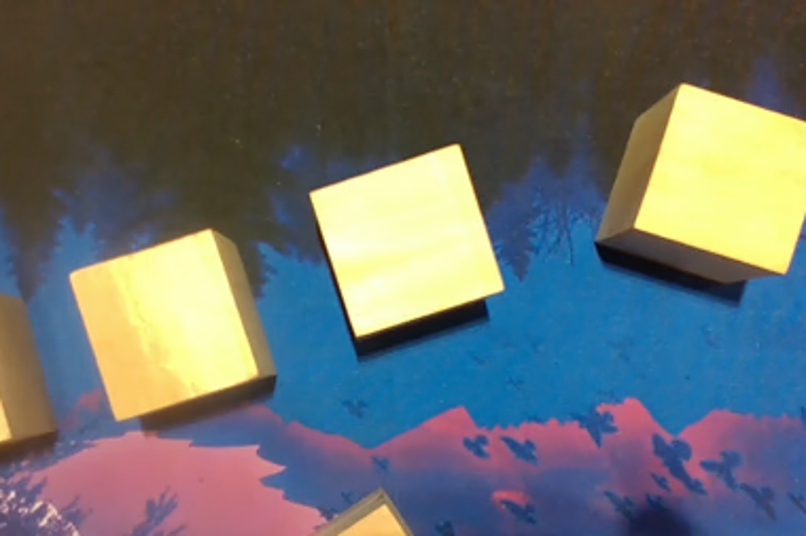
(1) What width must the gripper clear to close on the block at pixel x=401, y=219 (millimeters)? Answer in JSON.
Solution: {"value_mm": 61}
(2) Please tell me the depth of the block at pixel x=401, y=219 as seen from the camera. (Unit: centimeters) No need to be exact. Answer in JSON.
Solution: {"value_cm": 37}
